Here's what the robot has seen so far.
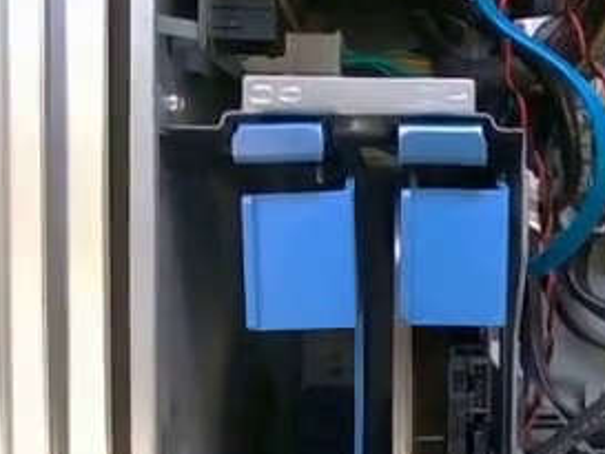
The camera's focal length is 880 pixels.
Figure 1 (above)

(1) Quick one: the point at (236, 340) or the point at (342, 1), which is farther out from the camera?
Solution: the point at (342, 1)
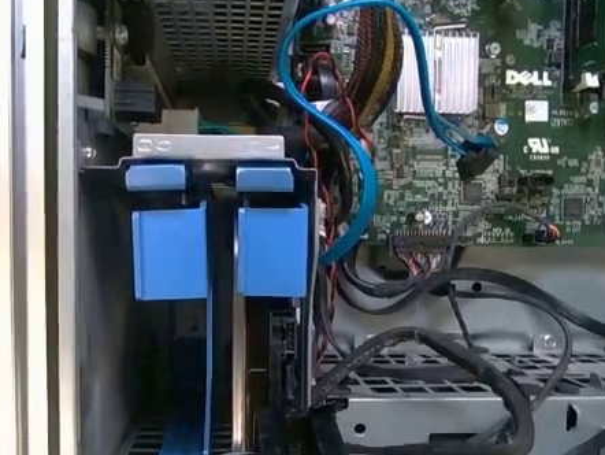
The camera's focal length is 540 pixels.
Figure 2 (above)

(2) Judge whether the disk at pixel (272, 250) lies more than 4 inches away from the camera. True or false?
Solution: true
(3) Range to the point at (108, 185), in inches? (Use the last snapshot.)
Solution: about 6.4 inches
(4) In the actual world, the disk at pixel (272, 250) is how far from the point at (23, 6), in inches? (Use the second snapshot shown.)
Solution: about 9.5 inches
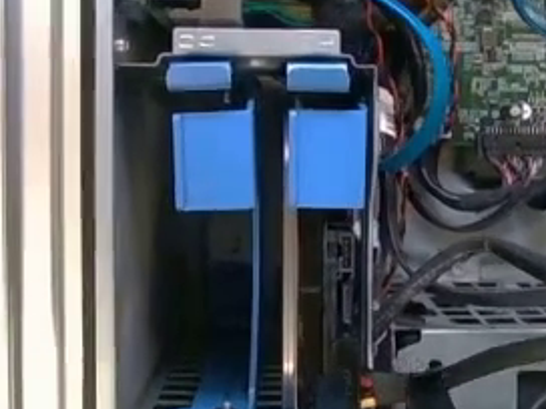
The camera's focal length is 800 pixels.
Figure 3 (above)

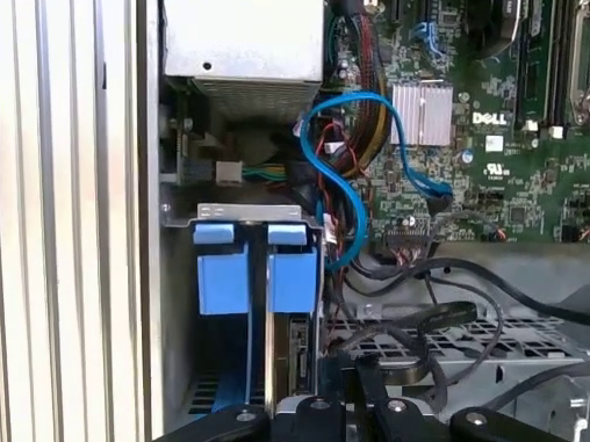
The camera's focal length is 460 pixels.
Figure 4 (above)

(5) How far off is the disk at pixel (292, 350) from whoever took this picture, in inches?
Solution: about 8.3 inches
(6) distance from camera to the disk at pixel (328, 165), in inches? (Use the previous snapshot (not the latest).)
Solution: about 8.3 inches
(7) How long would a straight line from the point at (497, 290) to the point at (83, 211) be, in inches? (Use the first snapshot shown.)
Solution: about 7.9 inches
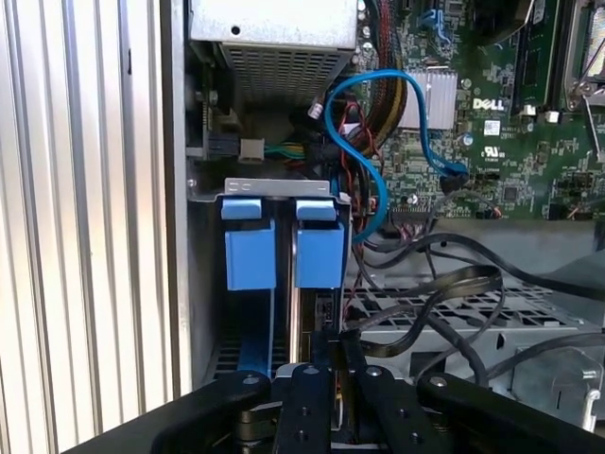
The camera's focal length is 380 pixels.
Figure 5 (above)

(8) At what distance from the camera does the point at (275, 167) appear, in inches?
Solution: about 9.4 inches
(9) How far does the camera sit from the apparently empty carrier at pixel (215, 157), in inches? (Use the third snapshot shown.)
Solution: about 8.3 inches
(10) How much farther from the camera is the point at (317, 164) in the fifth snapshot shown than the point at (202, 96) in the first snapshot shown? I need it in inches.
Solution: 2.3 inches
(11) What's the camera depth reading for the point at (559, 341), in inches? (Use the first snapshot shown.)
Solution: about 12.1 inches
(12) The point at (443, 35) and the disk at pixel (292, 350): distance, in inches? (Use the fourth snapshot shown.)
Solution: about 9.9 inches
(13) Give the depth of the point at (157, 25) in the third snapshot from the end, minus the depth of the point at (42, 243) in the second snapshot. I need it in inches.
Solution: -2.6 inches
